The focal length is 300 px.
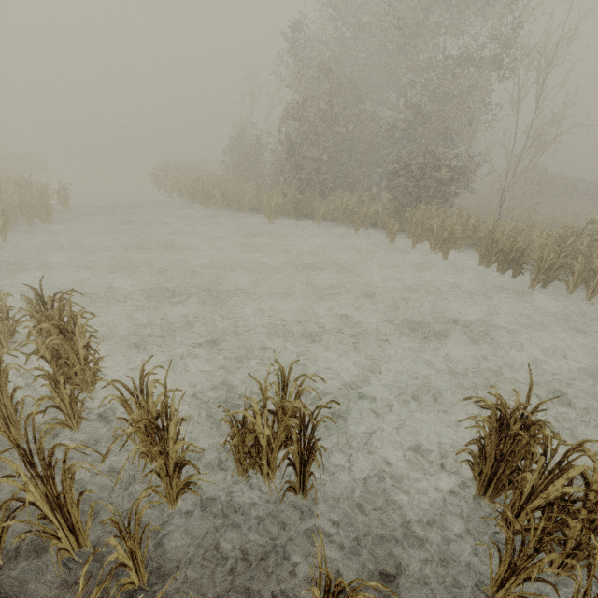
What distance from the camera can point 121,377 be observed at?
19.2 feet

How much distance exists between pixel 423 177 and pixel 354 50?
12040 millimetres

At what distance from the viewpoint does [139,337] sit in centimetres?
708

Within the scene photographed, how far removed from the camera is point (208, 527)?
11.8 ft

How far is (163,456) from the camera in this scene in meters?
3.23

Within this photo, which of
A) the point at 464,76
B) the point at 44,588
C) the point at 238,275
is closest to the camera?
the point at 44,588

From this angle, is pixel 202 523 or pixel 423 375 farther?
pixel 423 375

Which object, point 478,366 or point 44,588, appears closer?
point 44,588

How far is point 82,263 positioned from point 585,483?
14.0 meters

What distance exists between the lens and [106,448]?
14.7 ft

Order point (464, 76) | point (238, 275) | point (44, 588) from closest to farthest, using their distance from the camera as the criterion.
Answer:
1. point (44, 588)
2. point (238, 275)
3. point (464, 76)

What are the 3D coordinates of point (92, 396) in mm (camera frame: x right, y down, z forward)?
(-3688, 1748, 5352)

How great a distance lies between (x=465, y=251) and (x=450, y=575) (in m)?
13.8

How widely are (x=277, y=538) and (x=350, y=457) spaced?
151 centimetres

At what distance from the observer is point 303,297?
371 inches

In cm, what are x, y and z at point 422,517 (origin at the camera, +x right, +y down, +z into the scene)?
(160, 281, 385)

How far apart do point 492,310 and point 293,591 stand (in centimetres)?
890

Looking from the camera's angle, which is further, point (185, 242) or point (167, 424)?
point (185, 242)

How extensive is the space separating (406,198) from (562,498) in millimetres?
16296

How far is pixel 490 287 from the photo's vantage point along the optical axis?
1073cm

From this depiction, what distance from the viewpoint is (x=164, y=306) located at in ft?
27.9

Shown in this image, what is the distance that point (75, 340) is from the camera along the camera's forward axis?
15.9 ft

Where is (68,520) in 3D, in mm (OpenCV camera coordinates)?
(-2359, 2273, 3062)
